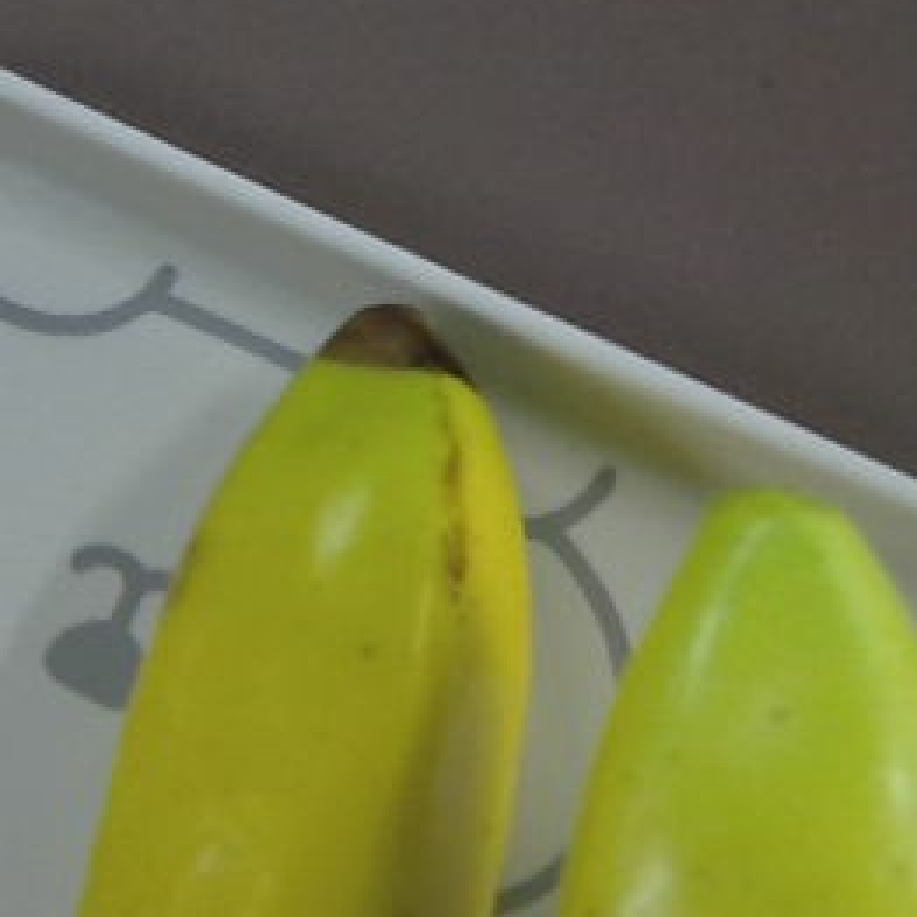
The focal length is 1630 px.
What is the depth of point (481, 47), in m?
0.190
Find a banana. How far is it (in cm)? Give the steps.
Position in the image: (292, 873)
Endpoints: (144, 667), (516, 763)
Size in the image = sqrt((516 - 144)**2 + (763 - 667)**2) = 384 px
Real size ~ 3.4 cm
Depth = focal length * real size / size in the image = 1630 * 3.4 / 384 = 14.4 cm
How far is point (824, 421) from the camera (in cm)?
17.9
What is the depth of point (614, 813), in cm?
12.9
